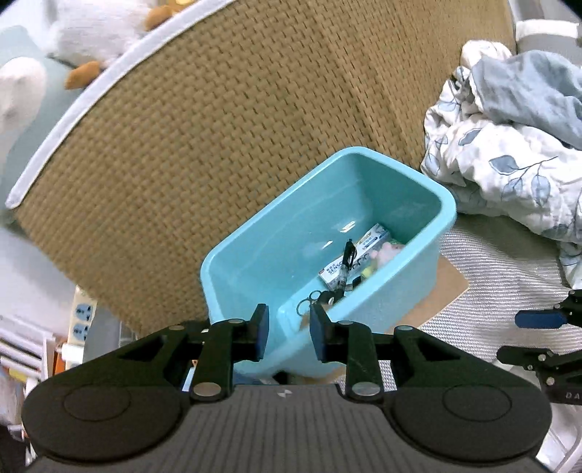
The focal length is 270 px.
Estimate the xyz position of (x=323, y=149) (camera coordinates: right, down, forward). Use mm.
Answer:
(53, -137, 374)

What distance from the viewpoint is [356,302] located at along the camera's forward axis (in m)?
0.210

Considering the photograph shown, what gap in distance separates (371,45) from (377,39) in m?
0.017

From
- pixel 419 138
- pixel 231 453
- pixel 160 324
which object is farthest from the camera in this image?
pixel 160 324

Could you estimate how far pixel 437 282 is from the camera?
1.083 feet

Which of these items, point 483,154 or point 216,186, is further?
point 216,186

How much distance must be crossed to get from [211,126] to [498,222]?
0.427 metres

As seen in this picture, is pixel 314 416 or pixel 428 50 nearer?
pixel 314 416

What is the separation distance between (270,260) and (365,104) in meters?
0.268

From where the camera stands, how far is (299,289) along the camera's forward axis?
0.430 meters

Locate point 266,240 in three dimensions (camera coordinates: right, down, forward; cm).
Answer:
(-2.7, -0.6, 35.6)

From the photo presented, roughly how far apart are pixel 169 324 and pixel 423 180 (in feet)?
1.520

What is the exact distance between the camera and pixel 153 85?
0.266m

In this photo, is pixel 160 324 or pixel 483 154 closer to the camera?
pixel 483 154

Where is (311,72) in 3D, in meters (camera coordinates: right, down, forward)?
(0.033, -0.234, 0.318)

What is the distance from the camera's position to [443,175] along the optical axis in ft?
1.084

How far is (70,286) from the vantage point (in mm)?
426

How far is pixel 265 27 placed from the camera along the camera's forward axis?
26.7 cm

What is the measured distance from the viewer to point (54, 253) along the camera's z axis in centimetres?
31.6

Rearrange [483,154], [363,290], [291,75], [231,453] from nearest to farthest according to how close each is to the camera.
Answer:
[231,453] → [363,290] → [483,154] → [291,75]

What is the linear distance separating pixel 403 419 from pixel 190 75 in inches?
14.47

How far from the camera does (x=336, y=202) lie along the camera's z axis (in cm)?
36.6

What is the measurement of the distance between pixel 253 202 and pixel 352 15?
1.059 ft
